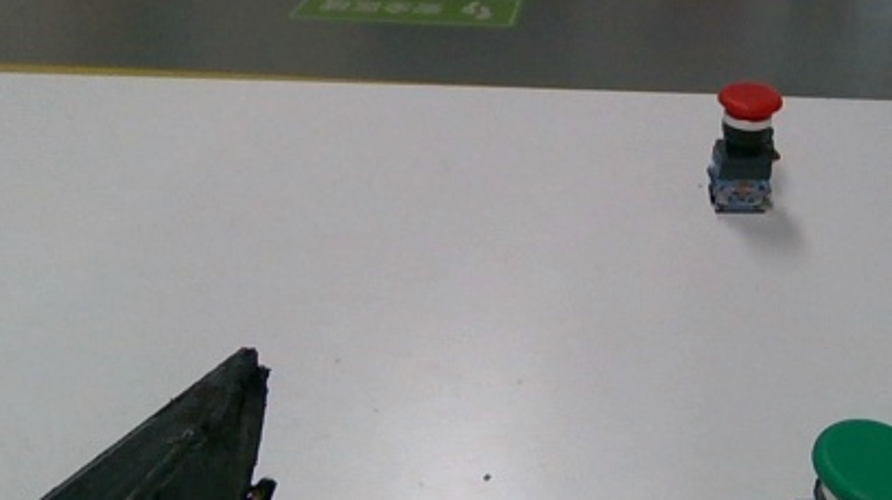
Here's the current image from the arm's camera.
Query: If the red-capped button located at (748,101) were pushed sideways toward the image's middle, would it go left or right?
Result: left
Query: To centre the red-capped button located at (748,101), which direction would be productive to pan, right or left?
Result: right
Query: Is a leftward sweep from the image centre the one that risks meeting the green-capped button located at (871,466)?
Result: no
